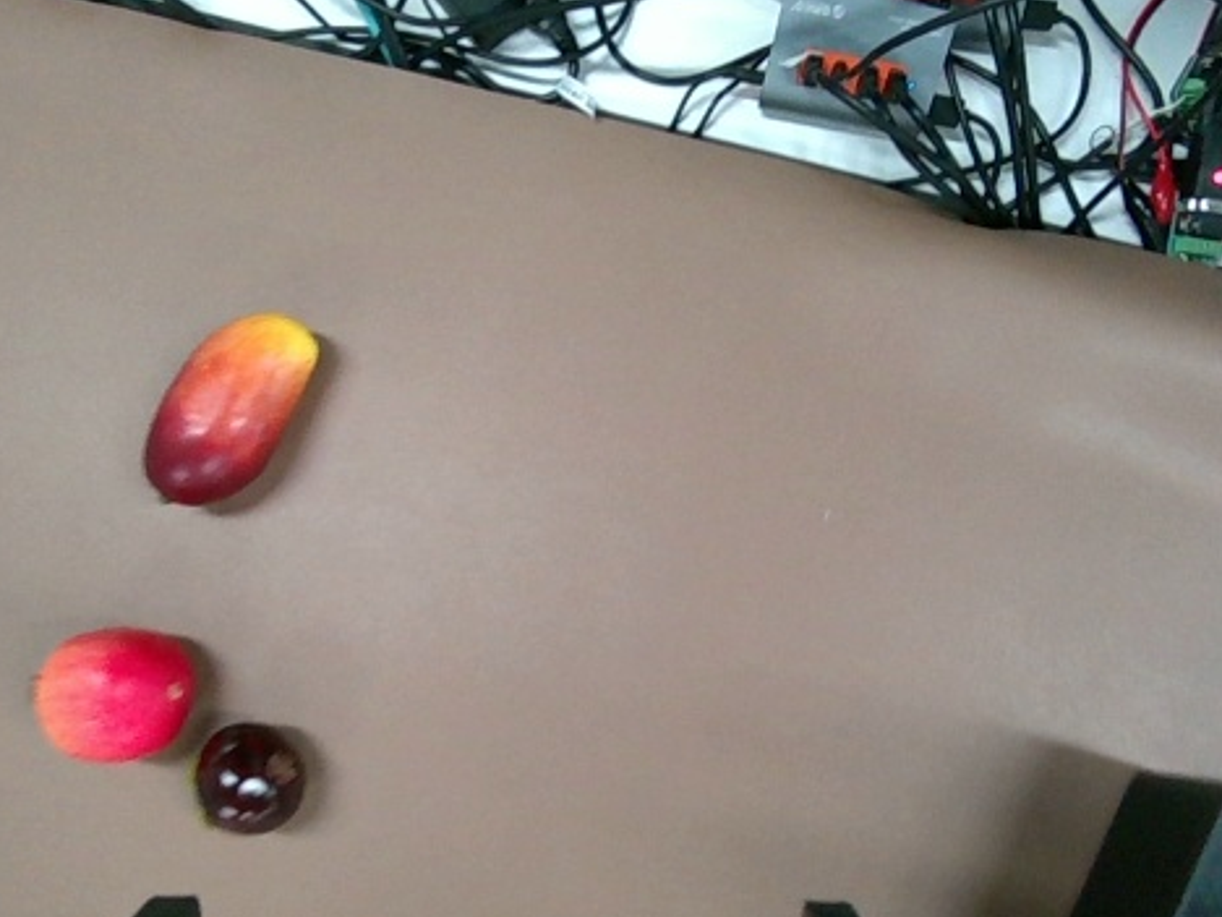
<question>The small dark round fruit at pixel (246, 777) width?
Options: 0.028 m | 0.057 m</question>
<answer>0.057 m</answer>
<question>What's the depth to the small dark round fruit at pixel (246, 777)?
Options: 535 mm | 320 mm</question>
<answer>535 mm</answer>
